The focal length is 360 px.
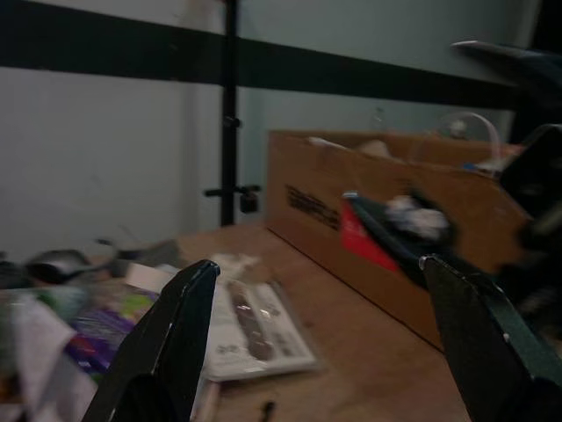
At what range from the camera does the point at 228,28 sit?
766 millimetres

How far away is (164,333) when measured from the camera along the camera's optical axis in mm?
71

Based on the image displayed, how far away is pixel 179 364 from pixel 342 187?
373 mm

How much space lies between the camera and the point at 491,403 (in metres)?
0.07

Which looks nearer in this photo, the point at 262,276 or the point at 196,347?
the point at 196,347

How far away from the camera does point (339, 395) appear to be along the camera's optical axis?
284 mm

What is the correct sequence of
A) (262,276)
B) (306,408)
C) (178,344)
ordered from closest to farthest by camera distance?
(178,344) < (306,408) < (262,276)

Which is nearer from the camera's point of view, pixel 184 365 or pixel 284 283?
pixel 184 365

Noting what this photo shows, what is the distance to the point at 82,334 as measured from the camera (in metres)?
0.25

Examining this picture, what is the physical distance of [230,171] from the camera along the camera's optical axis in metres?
0.83

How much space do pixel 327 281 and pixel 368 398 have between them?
0.19 m

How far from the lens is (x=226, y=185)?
836 millimetres

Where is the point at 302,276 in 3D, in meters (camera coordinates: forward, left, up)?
(0.477, -0.024, -0.088)

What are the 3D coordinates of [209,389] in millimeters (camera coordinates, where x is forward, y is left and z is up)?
(271, 57, -137)

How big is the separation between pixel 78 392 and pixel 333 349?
0.692 ft

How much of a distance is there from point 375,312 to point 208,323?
34.1 cm

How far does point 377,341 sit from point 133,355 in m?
0.33

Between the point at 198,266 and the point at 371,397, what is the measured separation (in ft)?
0.81

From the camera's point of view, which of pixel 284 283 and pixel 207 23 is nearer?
pixel 284 283

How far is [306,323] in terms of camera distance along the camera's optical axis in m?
0.38

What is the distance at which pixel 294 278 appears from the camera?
1.541ft

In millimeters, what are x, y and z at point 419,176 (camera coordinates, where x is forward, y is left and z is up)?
(327, -124, 31)

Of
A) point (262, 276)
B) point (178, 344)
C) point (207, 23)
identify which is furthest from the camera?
point (207, 23)
